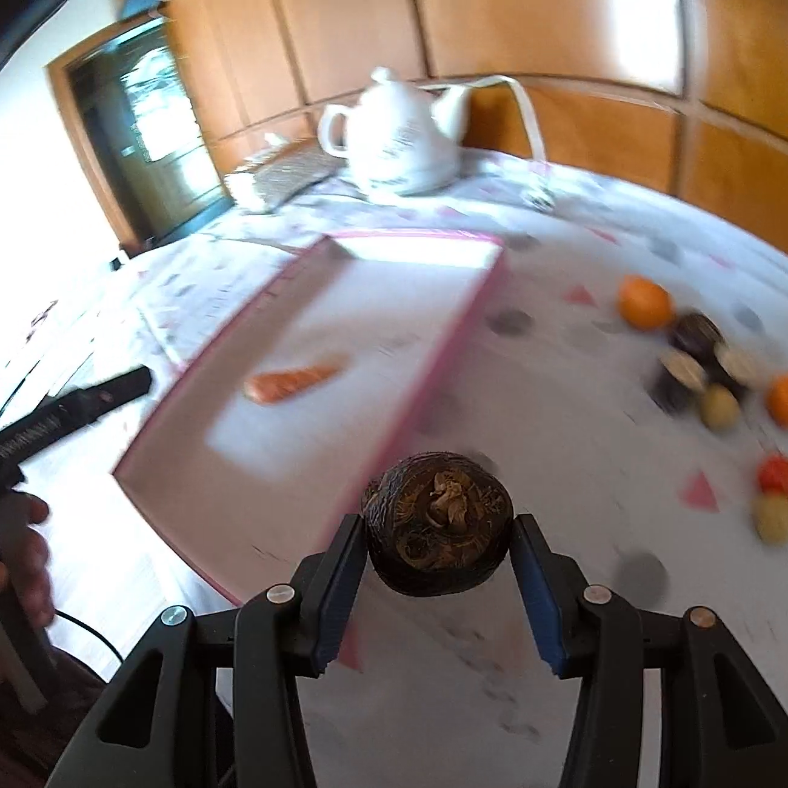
Q: Check whether the width of the dark brown fruit is under 7.8 cm. Format: JSON
A: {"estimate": true}
Q: distance camera the dark brown fruit
Give it in centimeters. Format: JSON
A: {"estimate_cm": 10.2}
